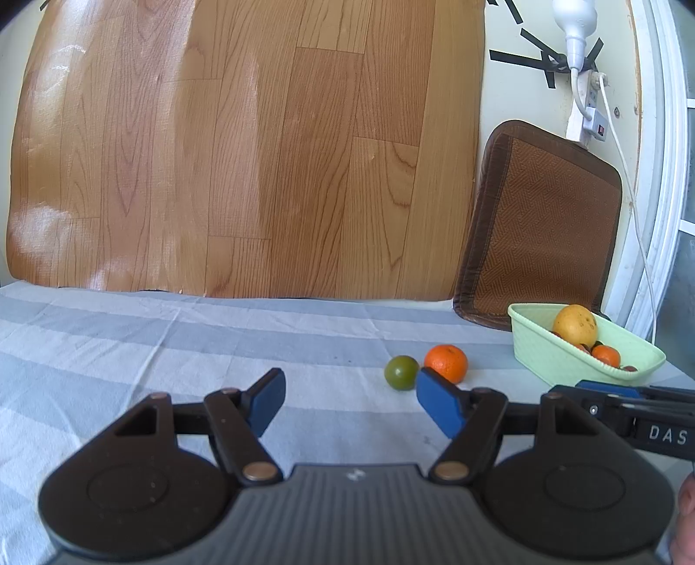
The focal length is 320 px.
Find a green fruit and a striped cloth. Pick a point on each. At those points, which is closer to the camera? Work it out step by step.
Green fruit: pixel (402, 369), depth ≈ 24.4 cm
Striped cloth: pixel (81, 356), depth ≈ 20.2 cm
Compare the depths: 20.2 < 24.4
Closer: striped cloth
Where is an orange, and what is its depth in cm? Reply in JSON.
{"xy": [447, 360], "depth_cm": 25.7}
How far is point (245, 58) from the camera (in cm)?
31.2
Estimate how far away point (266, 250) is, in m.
0.41
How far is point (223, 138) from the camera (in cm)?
34.9
